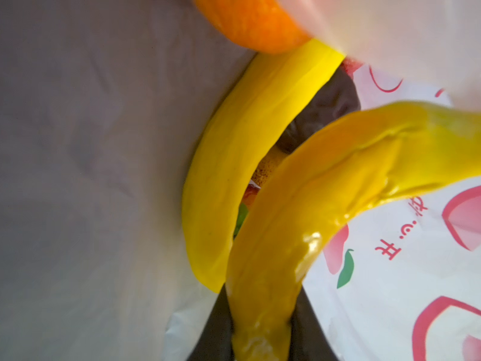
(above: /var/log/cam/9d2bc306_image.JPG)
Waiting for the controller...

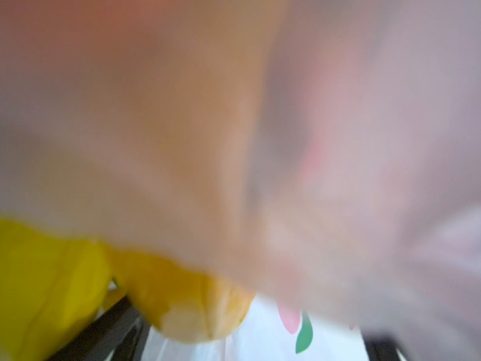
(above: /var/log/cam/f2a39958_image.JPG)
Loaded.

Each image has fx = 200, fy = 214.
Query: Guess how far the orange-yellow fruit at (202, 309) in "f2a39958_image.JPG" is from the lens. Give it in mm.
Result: 75
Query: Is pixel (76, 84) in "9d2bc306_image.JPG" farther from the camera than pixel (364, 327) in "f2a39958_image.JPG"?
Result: No.
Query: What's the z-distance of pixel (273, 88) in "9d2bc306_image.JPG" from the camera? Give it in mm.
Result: 90
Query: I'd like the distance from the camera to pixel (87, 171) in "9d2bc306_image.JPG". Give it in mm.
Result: 69
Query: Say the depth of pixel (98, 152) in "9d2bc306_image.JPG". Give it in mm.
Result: 68
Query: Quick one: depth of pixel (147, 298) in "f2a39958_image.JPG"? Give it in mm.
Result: 75
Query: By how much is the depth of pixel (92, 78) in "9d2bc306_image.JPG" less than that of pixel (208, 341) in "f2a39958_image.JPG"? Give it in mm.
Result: 26
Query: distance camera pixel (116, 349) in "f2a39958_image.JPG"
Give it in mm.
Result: 81
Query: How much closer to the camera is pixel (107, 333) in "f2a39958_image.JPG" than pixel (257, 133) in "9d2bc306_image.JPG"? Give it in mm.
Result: 28
